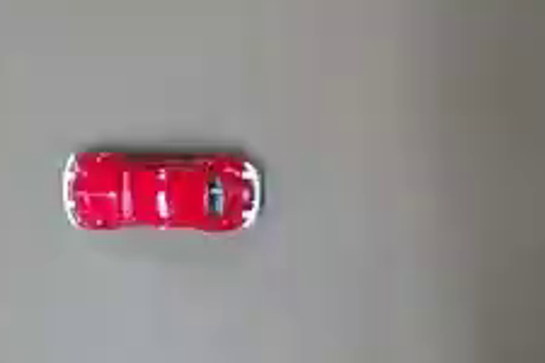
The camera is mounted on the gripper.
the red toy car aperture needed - 4cm
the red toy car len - 12cm
